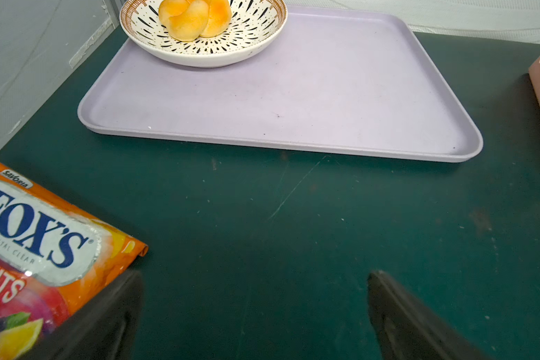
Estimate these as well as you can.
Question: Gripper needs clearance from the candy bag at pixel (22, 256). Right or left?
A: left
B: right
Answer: B

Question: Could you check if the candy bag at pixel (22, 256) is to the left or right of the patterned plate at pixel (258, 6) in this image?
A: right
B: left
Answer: B

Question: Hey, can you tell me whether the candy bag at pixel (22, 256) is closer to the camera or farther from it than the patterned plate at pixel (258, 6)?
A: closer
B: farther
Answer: A

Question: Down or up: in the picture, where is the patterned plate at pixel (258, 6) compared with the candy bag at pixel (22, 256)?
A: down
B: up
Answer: B

